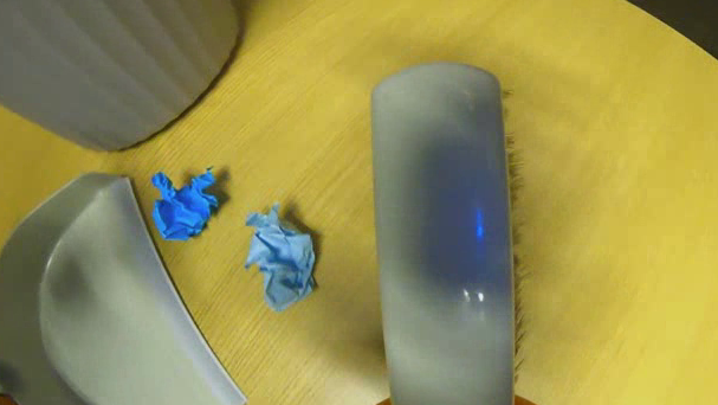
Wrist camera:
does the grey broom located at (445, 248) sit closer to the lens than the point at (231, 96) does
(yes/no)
yes
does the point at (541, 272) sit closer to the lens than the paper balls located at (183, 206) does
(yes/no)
yes
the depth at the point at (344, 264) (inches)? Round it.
~9 inches
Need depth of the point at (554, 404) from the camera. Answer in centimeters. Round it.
~17 centimeters
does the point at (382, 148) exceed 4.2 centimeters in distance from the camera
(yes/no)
yes
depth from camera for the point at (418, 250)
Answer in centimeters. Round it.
~10 centimeters
